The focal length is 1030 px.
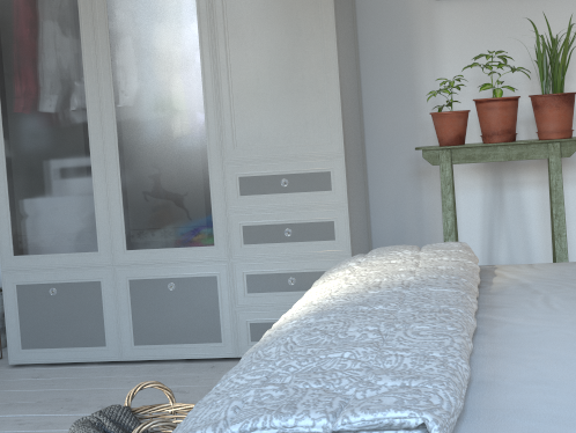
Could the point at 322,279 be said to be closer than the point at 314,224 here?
Yes

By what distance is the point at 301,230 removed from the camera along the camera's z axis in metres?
3.95

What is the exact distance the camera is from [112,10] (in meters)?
6.68

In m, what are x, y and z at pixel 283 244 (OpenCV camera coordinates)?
(-0.01, 0.11, 3.97)

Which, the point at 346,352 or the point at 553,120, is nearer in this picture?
the point at 346,352

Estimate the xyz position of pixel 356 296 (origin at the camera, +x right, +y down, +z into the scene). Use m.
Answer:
(0.13, 0.15, 1.89)

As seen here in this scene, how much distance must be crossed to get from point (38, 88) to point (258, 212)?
339 cm

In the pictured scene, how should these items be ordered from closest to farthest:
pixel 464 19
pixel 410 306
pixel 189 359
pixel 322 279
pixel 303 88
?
pixel 410 306 → pixel 322 279 → pixel 303 88 → pixel 189 359 → pixel 464 19

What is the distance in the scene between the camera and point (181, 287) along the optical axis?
4.07 m

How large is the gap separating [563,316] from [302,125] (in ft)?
7.21

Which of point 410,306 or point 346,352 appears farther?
point 410,306

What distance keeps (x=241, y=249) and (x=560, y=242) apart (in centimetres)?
123

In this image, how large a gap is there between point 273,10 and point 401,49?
0.86 m

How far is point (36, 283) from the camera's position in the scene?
13.7ft

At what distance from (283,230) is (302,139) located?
360 millimetres

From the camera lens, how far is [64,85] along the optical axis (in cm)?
679

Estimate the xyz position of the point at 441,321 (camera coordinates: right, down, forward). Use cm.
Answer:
(25, 17, 164)

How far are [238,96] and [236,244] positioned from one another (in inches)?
22.6

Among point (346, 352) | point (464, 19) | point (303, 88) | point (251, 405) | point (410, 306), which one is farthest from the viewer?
point (464, 19)

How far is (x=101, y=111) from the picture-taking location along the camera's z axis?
4.05m

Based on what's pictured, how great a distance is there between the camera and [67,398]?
3698 mm

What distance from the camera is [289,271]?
3.97 meters

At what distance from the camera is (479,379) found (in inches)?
58.5
